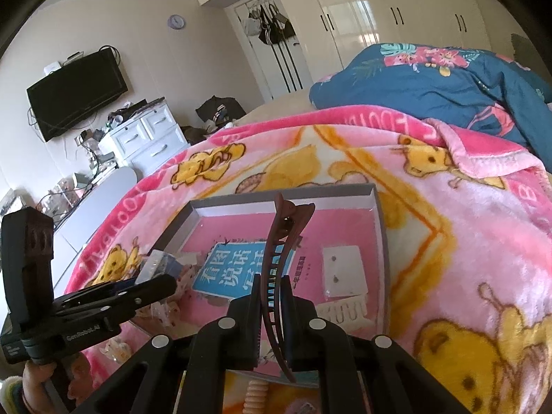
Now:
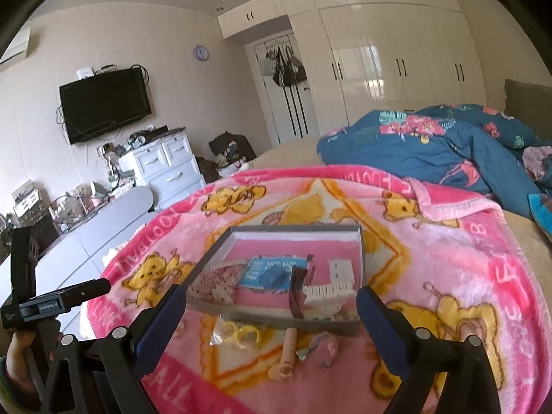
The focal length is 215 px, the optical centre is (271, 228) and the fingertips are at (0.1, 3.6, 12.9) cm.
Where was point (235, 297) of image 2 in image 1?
[178, 315]
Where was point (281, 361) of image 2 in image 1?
out of view
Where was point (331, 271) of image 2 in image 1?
[326, 270]
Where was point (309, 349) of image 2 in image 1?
out of view
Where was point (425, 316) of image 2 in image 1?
[480, 349]
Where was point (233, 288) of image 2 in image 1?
[176, 302]
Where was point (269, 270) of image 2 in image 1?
[234, 265]
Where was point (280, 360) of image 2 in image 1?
out of view
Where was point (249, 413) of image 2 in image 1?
out of view
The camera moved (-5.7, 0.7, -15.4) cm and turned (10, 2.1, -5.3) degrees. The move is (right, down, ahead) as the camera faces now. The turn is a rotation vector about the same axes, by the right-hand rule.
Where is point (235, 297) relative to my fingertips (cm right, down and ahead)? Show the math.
In image 1: (178, 315)
Lens distortion: too large to triangulate
Estimated depth ~ 33.7 cm
Right of the camera ~ -5.9 cm
Down from the camera ~ 11.3 cm
Offset = (right, down, depth) - fingertips = (-5.9, 11.3, 33.7) - (0.1, 3.6, 12.9) = (-6.0, 7.7, 20.8) cm
Would closing now pinch that exact spot? no
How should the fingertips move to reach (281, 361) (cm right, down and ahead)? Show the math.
In image 1: out of view, so can't triangulate
Estimated depth ~ 23.3 cm
Right of the camera ~ 1.3 cm
Down from the camera ~ 16.7 cm
Offset = (right, down, depth) - fingertips = (1.3, 16.7, 23.3) - (0.1, 3.6, 12.9) = (1.2, 13.1, 10.4) cm
Would closing now pinch that exact spot? no
